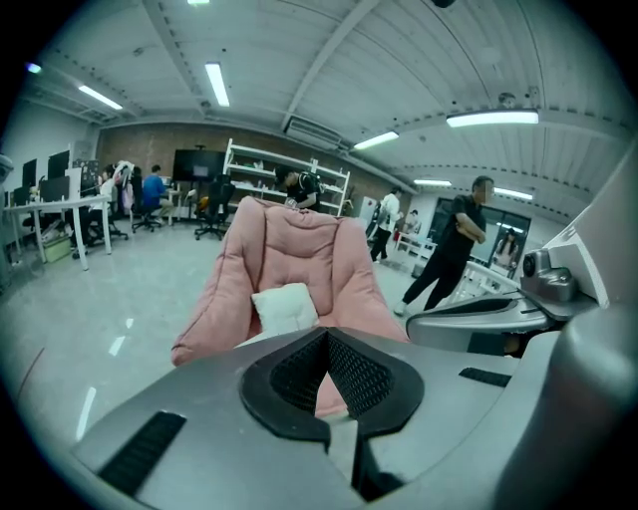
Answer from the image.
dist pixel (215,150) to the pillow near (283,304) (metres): 4.00
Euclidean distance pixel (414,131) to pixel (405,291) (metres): 3.04
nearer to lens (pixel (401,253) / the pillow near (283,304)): pillow near (283,304)
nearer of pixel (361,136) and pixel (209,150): pixel (209,150)
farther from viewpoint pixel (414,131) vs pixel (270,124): pixel (270,124)
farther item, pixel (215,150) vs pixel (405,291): pixel (215,150)
